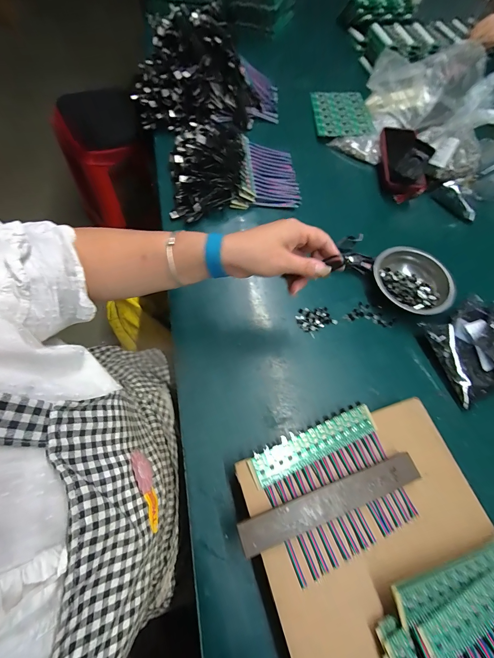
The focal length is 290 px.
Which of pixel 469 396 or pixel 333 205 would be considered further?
pixel 333 205

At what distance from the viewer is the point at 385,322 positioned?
0.475 m

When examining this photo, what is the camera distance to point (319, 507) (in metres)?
0.305

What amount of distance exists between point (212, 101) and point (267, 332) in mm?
565

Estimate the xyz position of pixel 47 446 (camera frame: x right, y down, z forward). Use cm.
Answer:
(-13.6, 8.1, 19.7)

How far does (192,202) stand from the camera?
1.684 ft

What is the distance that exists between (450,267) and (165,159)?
2.062ft

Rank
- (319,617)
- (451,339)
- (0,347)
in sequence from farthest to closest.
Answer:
1. (451,339)
2. (319,617)
3. (0,347)

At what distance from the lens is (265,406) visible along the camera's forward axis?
0.403 meters

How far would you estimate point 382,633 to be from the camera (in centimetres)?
26.7

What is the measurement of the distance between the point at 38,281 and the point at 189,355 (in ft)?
0.753

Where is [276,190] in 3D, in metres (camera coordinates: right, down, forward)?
(0.061, -0.284, 0.591)

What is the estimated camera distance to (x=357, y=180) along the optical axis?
67.7 centimetres

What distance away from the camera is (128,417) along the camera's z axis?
28.2 cm

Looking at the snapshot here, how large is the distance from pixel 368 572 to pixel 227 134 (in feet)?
2.167

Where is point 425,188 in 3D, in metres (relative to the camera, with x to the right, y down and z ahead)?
(0.379, -0.296, 0.611)

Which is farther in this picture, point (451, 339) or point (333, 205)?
point (333, 205)

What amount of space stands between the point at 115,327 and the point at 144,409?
519 millimetres

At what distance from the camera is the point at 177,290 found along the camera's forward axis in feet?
1.481

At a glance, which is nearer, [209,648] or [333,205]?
[209,648]

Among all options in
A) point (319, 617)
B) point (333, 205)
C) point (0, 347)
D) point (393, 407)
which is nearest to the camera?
point (0, 347)

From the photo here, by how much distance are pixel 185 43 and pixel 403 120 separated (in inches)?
20.36

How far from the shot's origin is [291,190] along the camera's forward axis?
23.49 inches
